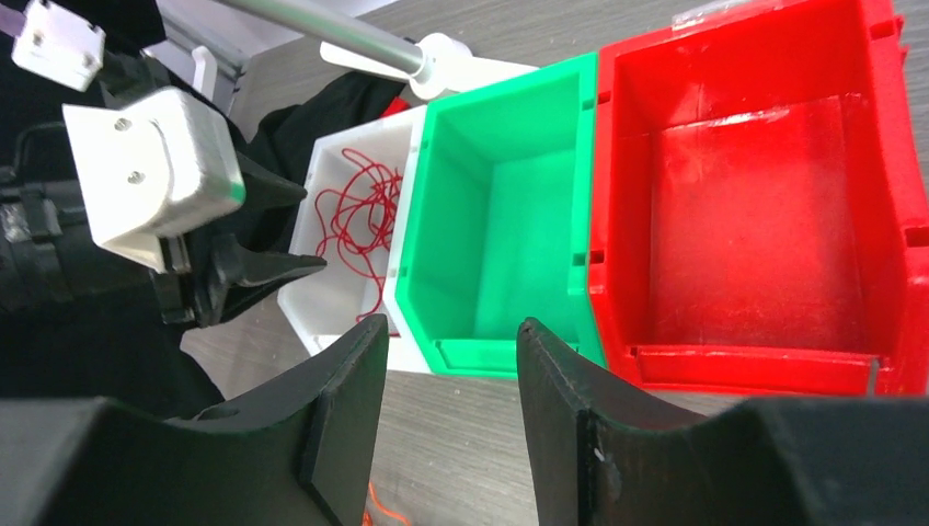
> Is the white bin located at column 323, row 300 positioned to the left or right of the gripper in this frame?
left
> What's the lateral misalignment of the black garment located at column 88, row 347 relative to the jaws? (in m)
0.250 meters to the left
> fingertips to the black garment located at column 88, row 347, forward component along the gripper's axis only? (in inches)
around 3.3 inches
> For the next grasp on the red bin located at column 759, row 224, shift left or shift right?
right
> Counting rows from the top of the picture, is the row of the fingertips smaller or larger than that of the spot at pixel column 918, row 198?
larger
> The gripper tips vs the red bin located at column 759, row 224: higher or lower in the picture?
lower
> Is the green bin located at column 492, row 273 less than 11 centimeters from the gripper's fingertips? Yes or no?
no
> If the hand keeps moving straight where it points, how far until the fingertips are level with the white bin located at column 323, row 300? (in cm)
around 14.6 centimeters
